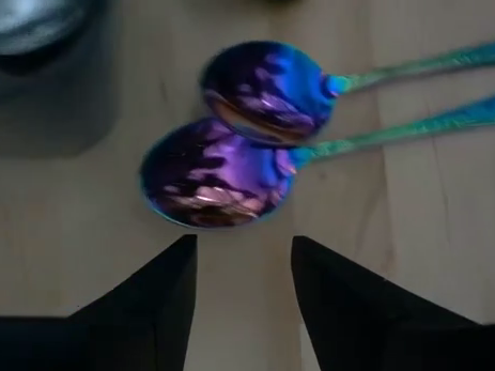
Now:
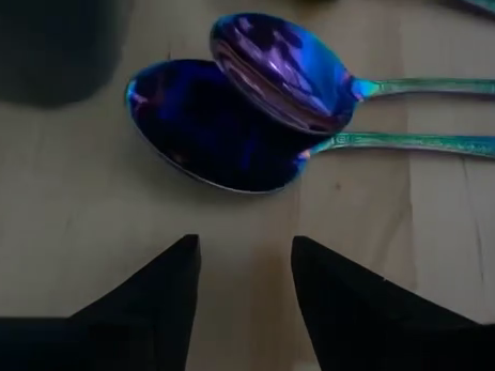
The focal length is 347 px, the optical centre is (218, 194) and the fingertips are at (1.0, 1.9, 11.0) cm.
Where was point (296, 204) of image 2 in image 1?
[290, 204]
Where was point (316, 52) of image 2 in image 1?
[295, 67]
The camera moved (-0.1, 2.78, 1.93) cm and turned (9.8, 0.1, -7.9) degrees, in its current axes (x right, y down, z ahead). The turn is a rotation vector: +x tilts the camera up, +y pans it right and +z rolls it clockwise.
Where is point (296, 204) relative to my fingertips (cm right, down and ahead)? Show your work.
Match in image 1: (290, 204)
Lens distortion: small
With the camera's turn undone = (290, 204) rotated by (-9.8, -0.1, 7.9) degrees = (285, 274)
Disparity in y = 274 - 204 = 70 px
Pixels from centre = 274 - 194 = 80 px
Depth = (focal length × move down - pixels from centre × move ahead) / disparity = (347 × 2.78 - 80 × 1.93) / 70 = (964.66 - 154.4) / 70 = 810.26 / 70 = 11.6 cm
Right of the camera = (x - centre x) × depth / focal length = (296 - 218) × 11.6 / 347 = 2.6 cm
Down from the camera = (y - centre y) × depth / focal length = (204 - 194) × 11.6 / 347 = 0.3 cm
Offset = (right, down, depth) - fingertips = (2.6, 0.3, 11.6) - (1.0, 1.9, 11.0) = (1.6, -1.6, 0.6) cm
Between the fingers? maybe
